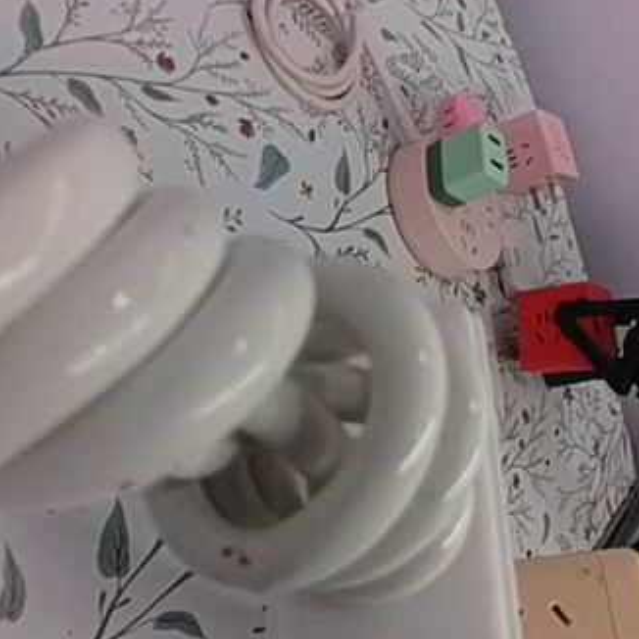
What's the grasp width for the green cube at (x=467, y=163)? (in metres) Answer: 0.052 metres
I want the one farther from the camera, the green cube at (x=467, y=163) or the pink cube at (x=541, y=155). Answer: the pink cube
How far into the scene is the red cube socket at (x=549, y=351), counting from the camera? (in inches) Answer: 18.7 inches
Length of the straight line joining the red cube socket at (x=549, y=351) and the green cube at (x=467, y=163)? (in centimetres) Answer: 15.8 centimetres
